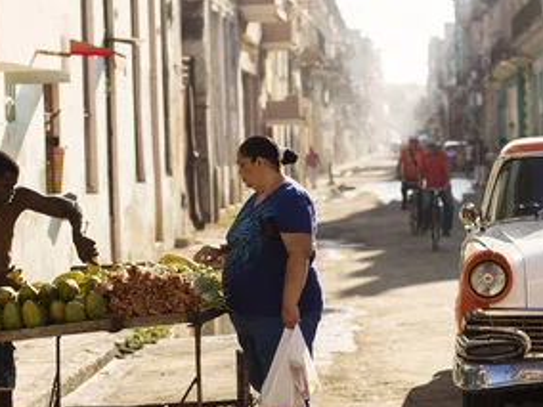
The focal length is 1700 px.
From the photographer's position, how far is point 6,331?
7.53m

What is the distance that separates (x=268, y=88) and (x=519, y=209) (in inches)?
1490

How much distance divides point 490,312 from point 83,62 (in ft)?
38.3

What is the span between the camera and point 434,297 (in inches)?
648

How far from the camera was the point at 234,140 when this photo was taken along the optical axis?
36.3m

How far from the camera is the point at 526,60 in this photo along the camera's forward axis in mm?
55509

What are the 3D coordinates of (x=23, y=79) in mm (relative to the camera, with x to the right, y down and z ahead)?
(-2176, -1091, 15107)

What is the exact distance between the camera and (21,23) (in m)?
13.1

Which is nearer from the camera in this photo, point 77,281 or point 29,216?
point 77,281

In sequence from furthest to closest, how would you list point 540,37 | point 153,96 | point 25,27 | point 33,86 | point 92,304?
point 540,37
point 153,96
point 33,86
point 25,27
point 92,304

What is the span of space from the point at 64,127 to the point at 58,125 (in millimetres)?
282

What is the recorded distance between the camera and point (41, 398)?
34.2 ft

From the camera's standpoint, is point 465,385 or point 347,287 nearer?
point 465,385

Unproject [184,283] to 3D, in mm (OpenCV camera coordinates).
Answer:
(-395, 365, 7750)

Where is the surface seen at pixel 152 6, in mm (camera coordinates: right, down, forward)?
(-1686, -2780, 24240)

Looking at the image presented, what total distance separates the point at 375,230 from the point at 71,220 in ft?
69.8

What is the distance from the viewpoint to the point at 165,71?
25775 millimetres

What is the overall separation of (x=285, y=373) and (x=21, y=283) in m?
1.33

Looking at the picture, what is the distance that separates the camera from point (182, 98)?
28.0 metres

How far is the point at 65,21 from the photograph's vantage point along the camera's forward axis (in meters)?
15.0

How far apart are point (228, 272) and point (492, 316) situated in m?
1.27

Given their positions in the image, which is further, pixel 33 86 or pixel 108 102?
pixel 108 102

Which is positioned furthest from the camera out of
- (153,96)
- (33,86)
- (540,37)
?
(540,37)
